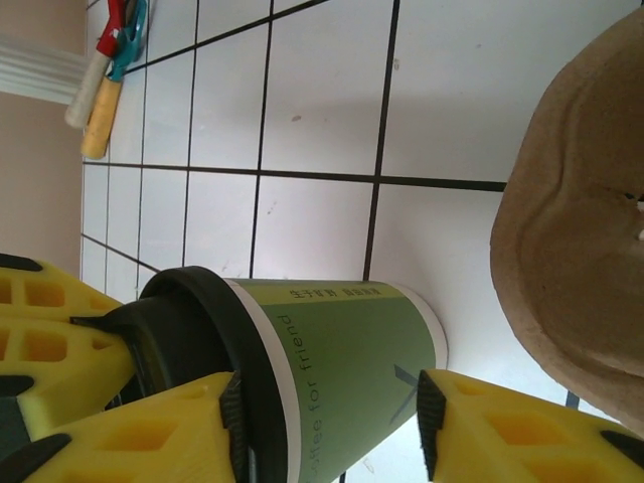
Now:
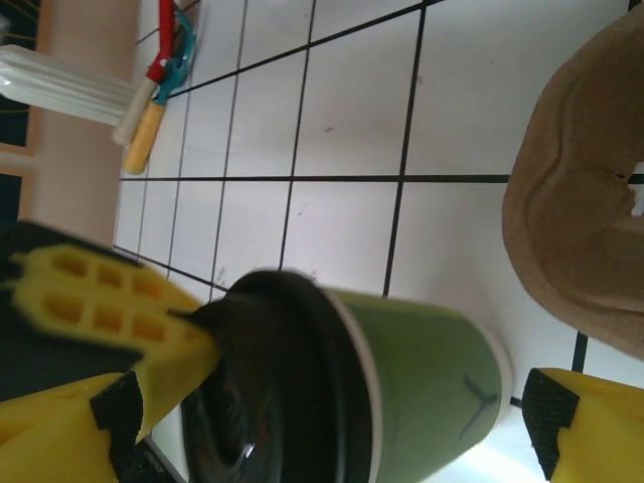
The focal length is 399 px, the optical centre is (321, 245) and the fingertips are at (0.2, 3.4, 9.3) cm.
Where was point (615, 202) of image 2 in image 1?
[621, 227]
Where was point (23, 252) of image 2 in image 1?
out of view
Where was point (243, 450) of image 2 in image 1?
out of view
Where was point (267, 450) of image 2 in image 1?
out of view
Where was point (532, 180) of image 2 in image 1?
[527, 209]
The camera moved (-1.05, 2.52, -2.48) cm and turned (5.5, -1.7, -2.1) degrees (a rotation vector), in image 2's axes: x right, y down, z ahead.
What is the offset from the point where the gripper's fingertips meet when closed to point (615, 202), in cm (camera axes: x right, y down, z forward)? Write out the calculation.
In image 1: (621, 227)
Lens distortion: small
With the camera's turn undone = (621, 227) rotated by (-5.5, 1.7, 2.1) degrees = (640, 277)
Parallax in y = 277 - 202 = 75 px
Pixels from centre = 277 - 245 = 32 px
Depth = (focal length * move down - pixels from centre * move ahead) / parallax = (399 * 2.52 - 32 * (-2.48)) / 75 = (1005.48 - (-79.36)) / 75 = 1084.84 / 75 = 14.5 cm
Right of the camera = (x - centre x) * depth / focal length = (615 - 321) * 14.5 / 399 = 10.7 cm
Down from the camera = (y - centre y) * depth / focal length = (202 - 245) * 14.5 / 399 = -1.6 cm
Offset = (right, down, depth) - fingertips = (10.7, -1.6, 14.5) - (0.2, 3.4, 9.3) = (10.5, -5.0, 5.2) cm
Would the fingertips close on that exact spot? no
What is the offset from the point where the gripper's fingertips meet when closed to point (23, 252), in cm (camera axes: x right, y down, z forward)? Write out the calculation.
In image 1: out of view, so can't triangulate
Estimated depth ~ 11.2 cm
Right of the camera = (x - centre x) * depth / focal length = (23 - 321) * 11.2 / 399 = -8.4 cm
Down from the camera = (y - centre y) * depth / focal length = (252 - 245) * 11.2 / 399 = 0.2 cm
Offset = (right, down, depth) - fingertips = (-8.4, 0.2, 11.2) - (0.2, 3.4, 9.3) = (-8.6, -3.2, 1.9) cm
Would the fingertips close on that exact spot? no
